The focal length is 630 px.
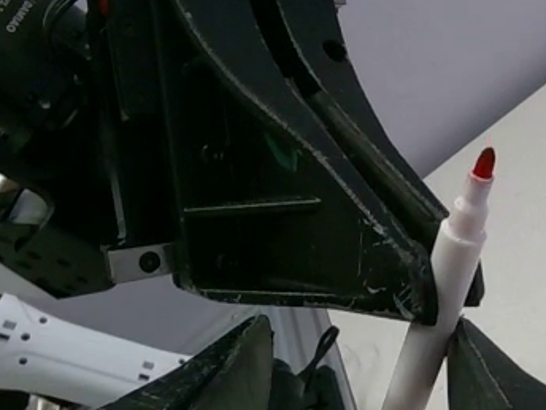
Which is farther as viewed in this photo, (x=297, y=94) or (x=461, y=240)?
(x=297, y=94)

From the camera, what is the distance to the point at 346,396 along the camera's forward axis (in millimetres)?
625

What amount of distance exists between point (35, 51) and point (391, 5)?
501 millimetres

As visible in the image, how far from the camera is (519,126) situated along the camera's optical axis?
0.69 m

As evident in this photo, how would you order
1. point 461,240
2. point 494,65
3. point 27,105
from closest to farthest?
point 461,240, point 27,105, point 494,65

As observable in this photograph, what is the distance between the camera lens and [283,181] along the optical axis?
0.16 meters

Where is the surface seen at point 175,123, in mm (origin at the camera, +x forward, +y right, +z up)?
(174, -25, 21)

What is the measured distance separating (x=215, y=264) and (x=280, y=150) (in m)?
0.04

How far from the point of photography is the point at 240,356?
11.6 centimetres

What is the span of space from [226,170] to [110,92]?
39mm

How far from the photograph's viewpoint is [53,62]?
0.775ft

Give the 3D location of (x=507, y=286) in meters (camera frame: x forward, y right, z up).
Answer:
(0.568, 0.223, -0.078)

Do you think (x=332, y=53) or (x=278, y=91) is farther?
(x=332, y=53)

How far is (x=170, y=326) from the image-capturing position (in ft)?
2.86

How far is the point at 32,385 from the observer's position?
0.48m

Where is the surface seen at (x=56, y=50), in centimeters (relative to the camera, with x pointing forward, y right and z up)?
(23.7, -7.4, 5.4)

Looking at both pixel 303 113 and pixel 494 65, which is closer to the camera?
pixel 303 113

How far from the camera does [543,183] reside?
61.2 centimetres

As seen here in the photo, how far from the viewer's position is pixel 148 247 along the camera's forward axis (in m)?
0.18

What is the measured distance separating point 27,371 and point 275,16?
0.39 metres

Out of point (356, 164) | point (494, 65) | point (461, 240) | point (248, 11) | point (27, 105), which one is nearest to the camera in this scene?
point (461, 240)

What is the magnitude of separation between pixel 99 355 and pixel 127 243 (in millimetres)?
344

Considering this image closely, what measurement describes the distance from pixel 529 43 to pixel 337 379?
44.1 cm
